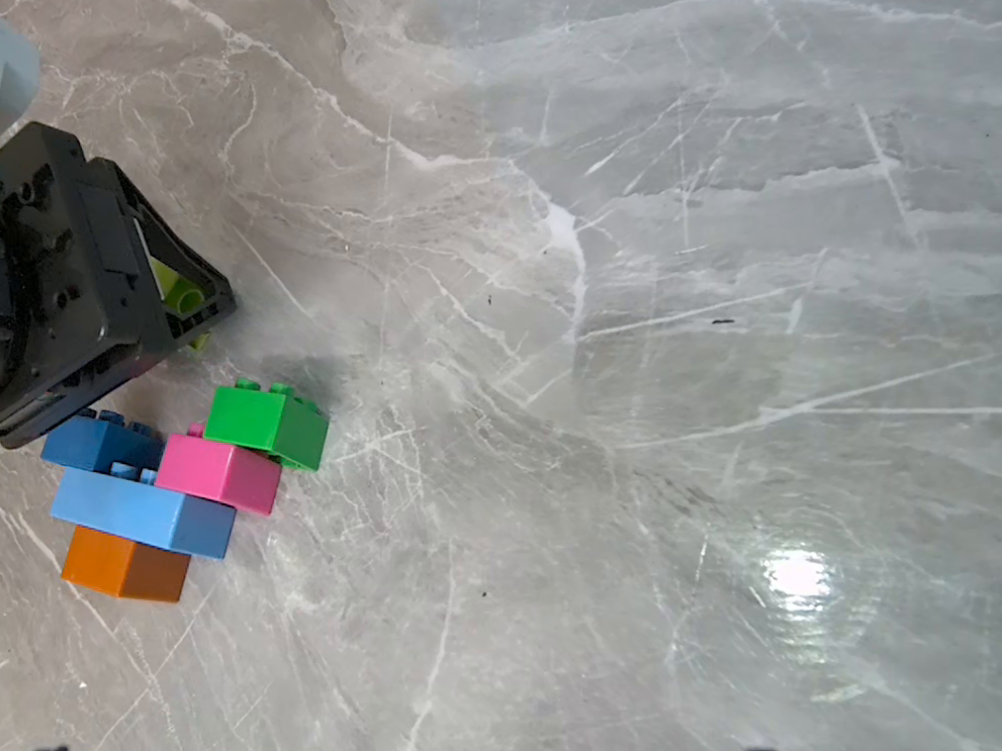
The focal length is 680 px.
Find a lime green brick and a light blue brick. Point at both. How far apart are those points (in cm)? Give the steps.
Lime green brick: pixel (266, 420), depth ~ 24.0 cm
Light blue brick: pixel (111, 504), depth ~ 25.6 cm
Difference in the image plane ~ 6.8 cm
Depth difference = 25.6 - 24.0 = 1.6 cm
Total distance = sqrt(difference in the image plane**2 + depth difference**2) = sqrt(6.8**2 + 1.6**2) = 7.0 cm
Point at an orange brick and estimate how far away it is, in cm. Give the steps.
Pixel: (117, 568)
Opposite edges: (67, 553), (183, 584)
Size in the image = sqrt((183 - 67)**2 + (584 - 553)**2) = 120 px
True size ~ 4.3 cm
Distance from the camera = focal length * true size / size in the image = 680 * 4.3 / 120 = 24.4 cm
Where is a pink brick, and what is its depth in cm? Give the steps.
Pixel: (233, 475)
Opposite edges: (164, 451), (279, 483)
Size in the image = sqrt((279 - 164)**2 + (483 - 451)**2) = 119 px
True size ~ 4.4 cm
Distance from the camera = focal length * true size / size in the image = 680 * 4.4 / 119 = 25.1 cm
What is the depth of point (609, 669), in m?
0.203
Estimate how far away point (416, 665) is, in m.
0.225
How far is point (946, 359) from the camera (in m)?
0.192
